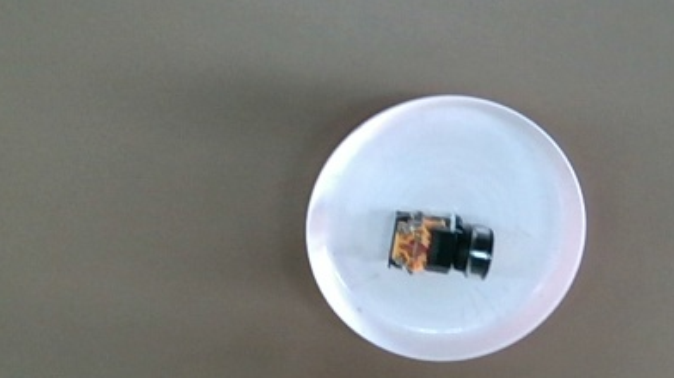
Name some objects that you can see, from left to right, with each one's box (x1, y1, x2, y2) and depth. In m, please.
white plate: [306, 96, 586, 361]; 0.438 m
small black orange bottle: [389, 211, 495, 278]; 0.431 m

